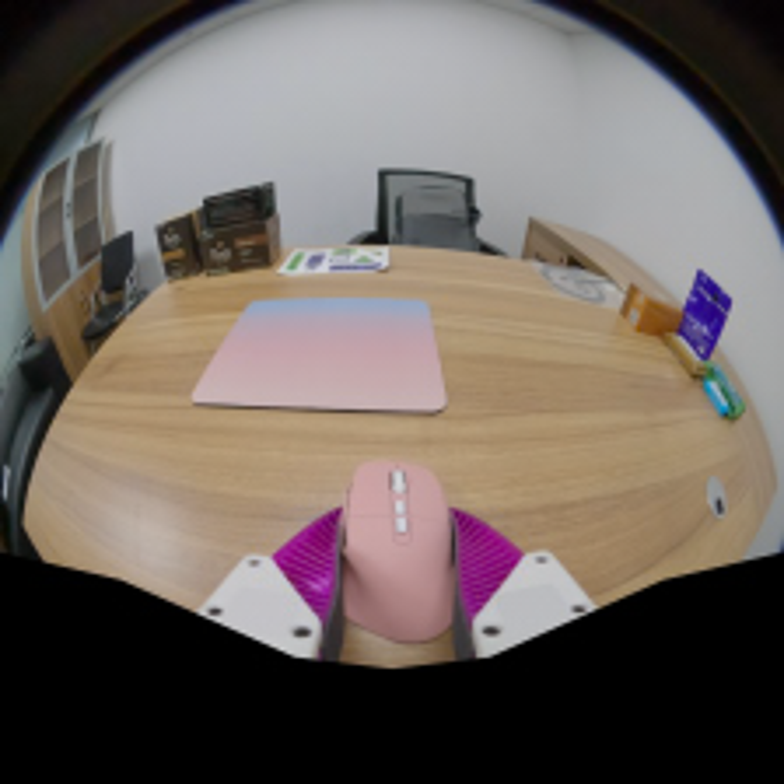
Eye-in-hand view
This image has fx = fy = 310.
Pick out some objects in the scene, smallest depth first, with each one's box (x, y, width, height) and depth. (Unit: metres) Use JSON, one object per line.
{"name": "pink blue mouse pad", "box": [192, 298, 252, 115], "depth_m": 0.331}
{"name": "brown black box", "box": [154, 214, 49, 66], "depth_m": 0.456}
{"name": "brown black box", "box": [192, 210, 88, 66], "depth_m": 0.489}
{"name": "colorful paper sheet", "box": [276, 248, 112, 28], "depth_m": 0.546}
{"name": "black mesh office chair", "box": [350, 168, 154, 88], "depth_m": 1.048}

